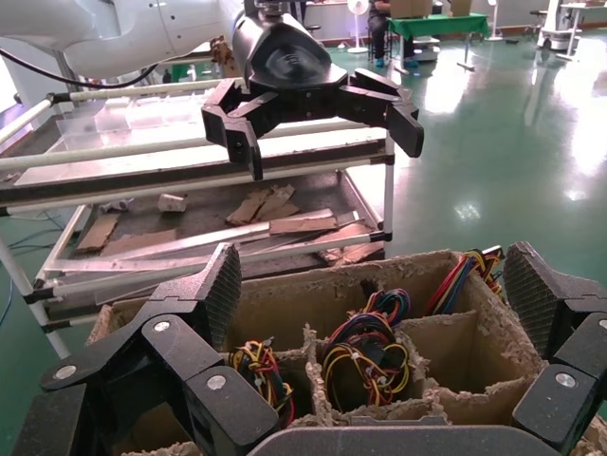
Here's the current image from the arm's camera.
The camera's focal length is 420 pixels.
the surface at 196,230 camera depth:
1630 mm
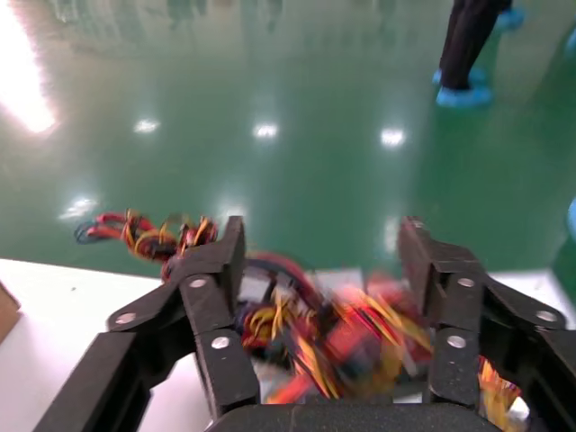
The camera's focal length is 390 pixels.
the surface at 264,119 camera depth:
2415 mm
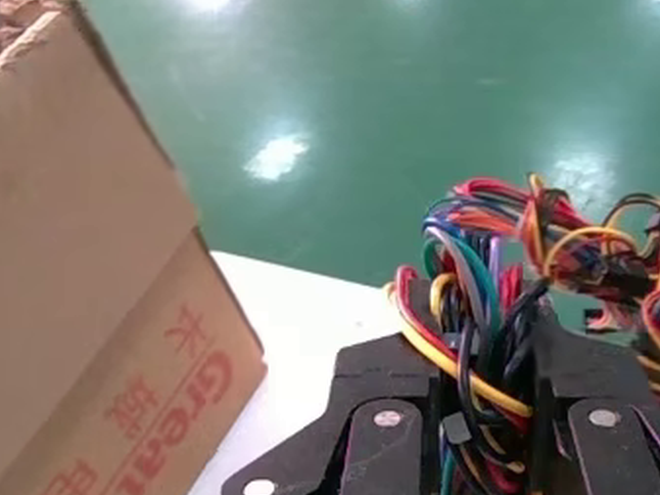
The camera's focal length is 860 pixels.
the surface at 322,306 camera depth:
654 mm
